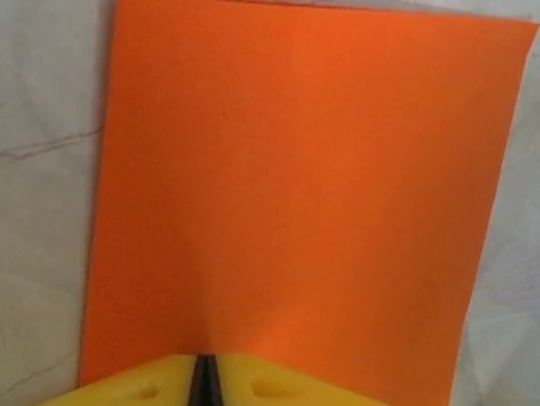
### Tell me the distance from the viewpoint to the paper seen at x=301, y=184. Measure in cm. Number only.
9.7

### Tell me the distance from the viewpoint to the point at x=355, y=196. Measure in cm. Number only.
10.7

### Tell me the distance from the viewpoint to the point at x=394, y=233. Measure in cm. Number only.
12.0

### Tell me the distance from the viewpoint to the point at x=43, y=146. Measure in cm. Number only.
6.6

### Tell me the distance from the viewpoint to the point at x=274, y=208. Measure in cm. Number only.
9.4

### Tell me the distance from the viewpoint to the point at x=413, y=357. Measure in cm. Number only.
14.1

